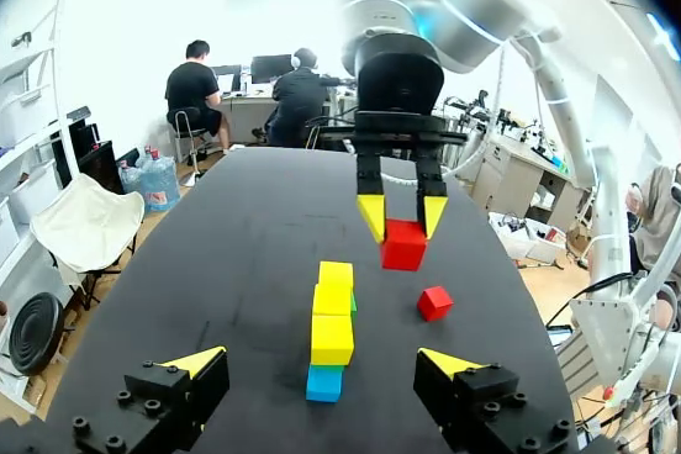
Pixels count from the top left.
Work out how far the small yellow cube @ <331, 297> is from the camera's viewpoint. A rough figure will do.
8 in.
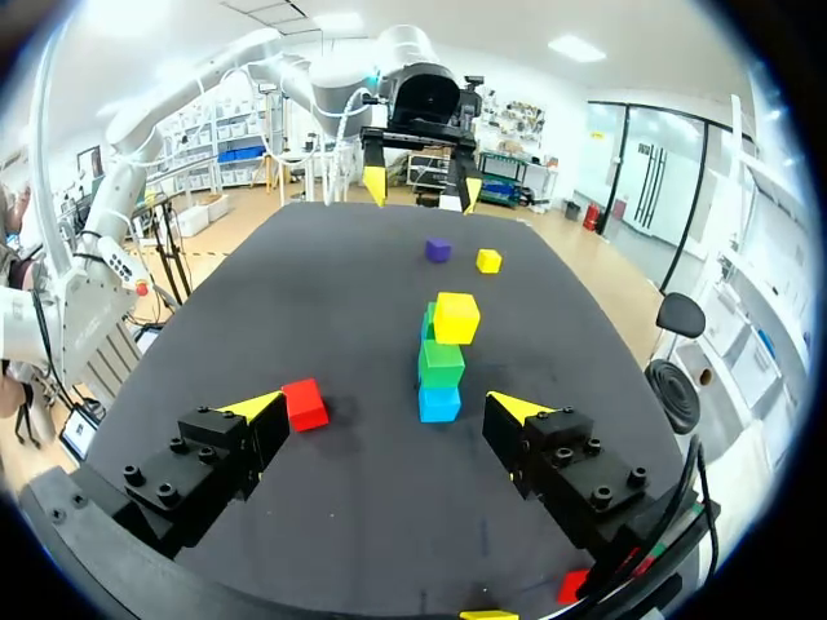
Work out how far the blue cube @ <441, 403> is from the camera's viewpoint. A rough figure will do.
8 in.
